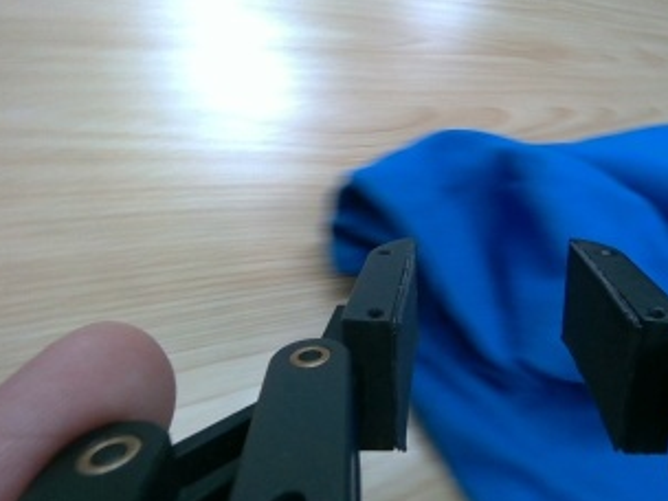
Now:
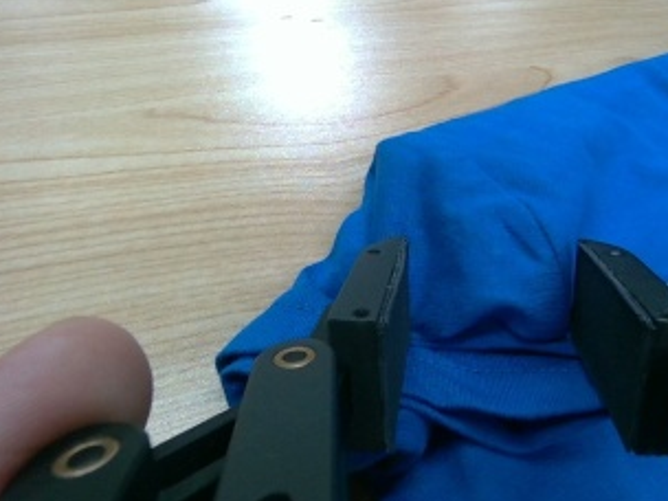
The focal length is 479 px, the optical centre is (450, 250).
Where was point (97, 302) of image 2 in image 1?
[179, 243]
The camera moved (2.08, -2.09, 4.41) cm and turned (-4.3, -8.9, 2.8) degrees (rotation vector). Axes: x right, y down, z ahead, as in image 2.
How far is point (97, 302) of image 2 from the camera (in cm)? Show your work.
In image 1: (179, 243)
Lens distortion: small
Without the rotation = (179, 243) rotated by (4.3, 8.9, -2.8) degrees = (269, 219)
Disparity in x = 269 - 97 = 172 px
Pixels from centre = 269 - 450 = -181 px
Depth = (focal length * move right - pixels from centre * move ahead) / disparity = (479 * 2.08 - (-181) * 4.41) / 172 = (996.32 - (-798.21)) / 172 = 1794.53 / 172 = 10.4 cm
